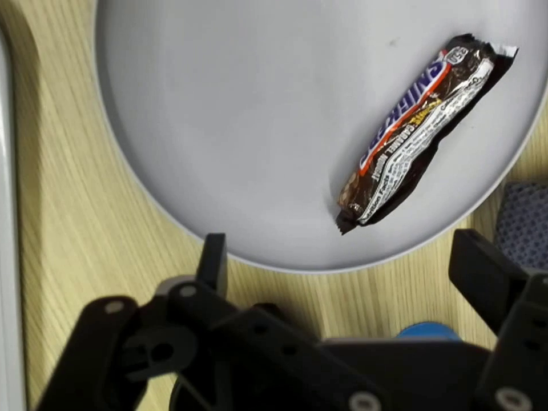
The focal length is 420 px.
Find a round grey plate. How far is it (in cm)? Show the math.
Position in the image: (233, 113)
Edges: (115, 136), (529, 136)
Size in pixels = 529 - 115 = 414 px
Actual size ≈ 25.3 cm
Distance = focal length * actual size / size in pixels = 420 * 25.3 / 414 = 25.7 cm
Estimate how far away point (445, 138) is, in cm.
26.9
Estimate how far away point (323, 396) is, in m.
0.07
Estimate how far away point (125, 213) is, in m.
0.29
